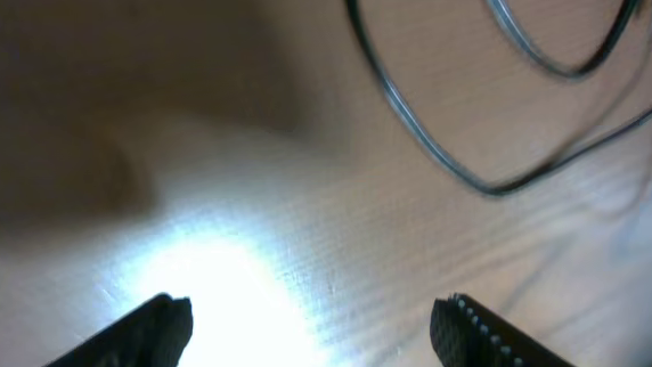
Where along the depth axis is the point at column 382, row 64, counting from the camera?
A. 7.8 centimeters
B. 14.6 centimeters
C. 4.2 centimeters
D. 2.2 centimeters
B
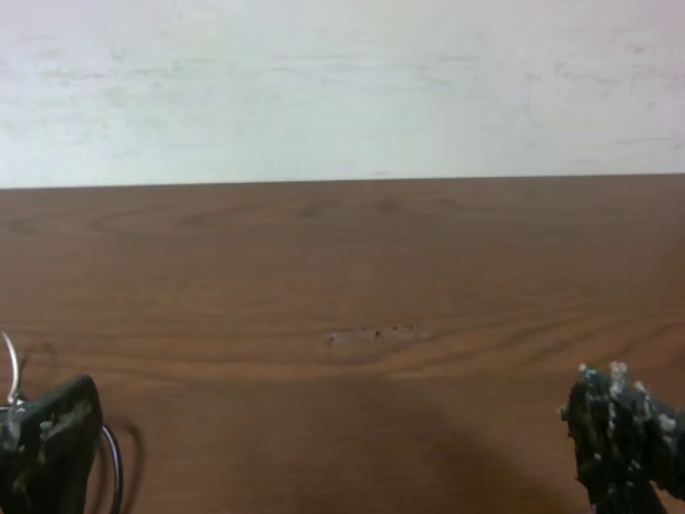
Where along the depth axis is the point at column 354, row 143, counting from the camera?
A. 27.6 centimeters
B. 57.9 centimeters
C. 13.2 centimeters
B
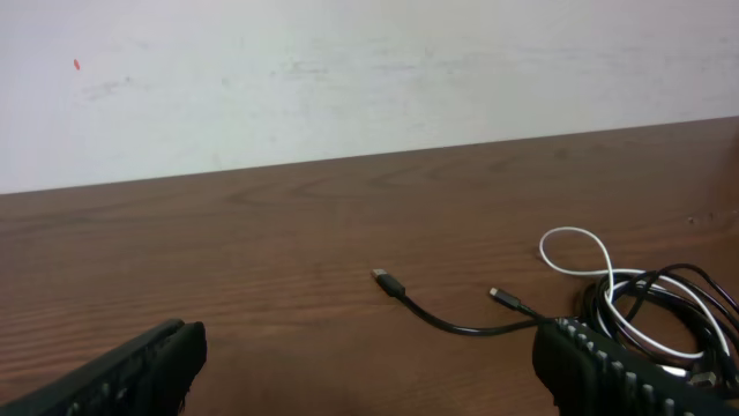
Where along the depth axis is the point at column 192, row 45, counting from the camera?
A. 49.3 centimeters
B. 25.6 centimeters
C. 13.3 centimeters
A
